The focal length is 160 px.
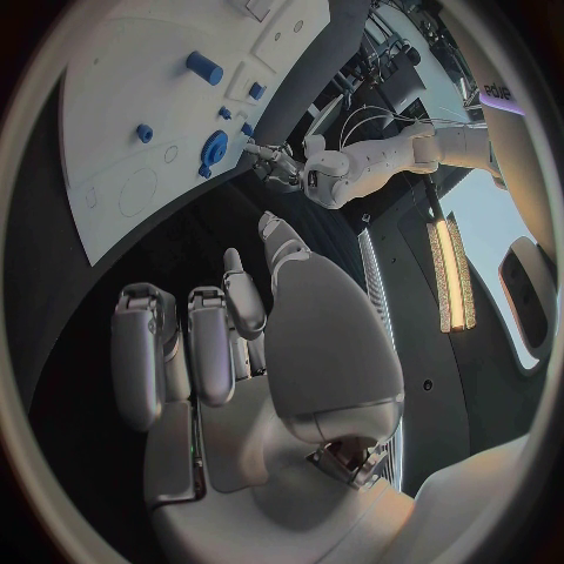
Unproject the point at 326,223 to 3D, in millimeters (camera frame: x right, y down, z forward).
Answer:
(581, -555, 1804)

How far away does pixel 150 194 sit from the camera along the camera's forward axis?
7.16 inches

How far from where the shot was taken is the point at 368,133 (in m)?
1.585

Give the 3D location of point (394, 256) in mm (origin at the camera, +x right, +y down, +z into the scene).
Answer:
(1610, -277, 1838)

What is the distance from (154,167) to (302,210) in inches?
54.89

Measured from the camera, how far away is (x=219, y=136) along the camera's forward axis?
225mm

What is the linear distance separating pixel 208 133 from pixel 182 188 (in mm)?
98

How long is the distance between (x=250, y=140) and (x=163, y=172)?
0.276 meters

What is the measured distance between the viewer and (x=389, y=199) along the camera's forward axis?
236.7cm

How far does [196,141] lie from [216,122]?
4.4 centimetres

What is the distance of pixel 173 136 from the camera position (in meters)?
0.148

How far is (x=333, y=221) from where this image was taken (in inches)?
81.98

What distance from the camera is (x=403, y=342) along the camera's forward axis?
1.224 metres

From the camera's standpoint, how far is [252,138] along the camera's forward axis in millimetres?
368

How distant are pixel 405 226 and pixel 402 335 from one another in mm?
1397

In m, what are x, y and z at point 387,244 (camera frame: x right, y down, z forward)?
(1.672, -0.450, 2.065)

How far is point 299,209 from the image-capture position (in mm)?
1382

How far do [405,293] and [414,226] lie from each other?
0.908m
